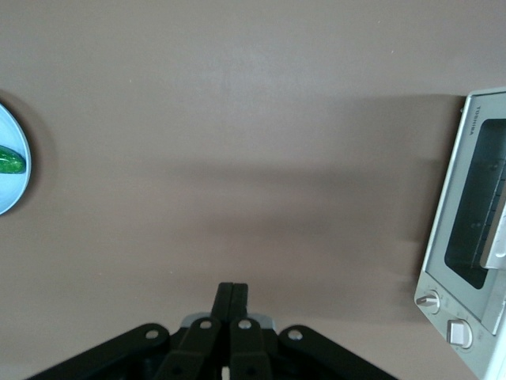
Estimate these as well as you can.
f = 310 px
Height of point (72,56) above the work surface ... 0.0 centimeters
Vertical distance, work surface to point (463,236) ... 8.1 centimeters
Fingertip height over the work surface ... 37.6 centimeters
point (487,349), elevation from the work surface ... 19.3 centimeters
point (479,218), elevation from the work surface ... 9.2 centimeters
